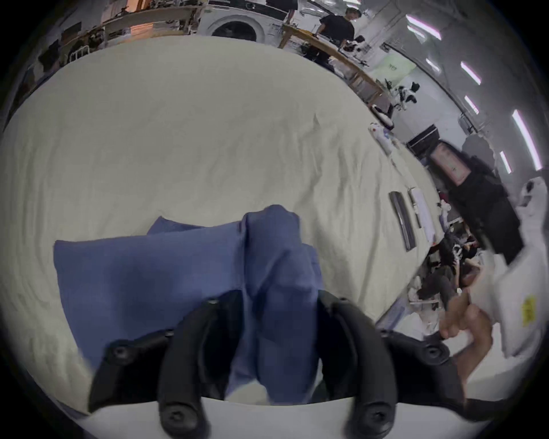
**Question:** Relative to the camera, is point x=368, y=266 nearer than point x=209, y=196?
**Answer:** no

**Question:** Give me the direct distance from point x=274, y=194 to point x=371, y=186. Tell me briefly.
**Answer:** About 0.256m.

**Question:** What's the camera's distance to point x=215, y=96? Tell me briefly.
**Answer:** Close to 0.218m.

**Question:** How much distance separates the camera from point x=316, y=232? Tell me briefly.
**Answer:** 0.214m or so.

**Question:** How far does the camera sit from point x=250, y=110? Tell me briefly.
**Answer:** It's roughly 0.240m from the lens.

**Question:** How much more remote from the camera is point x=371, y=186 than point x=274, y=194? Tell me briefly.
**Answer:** It's 0.120m farther away.

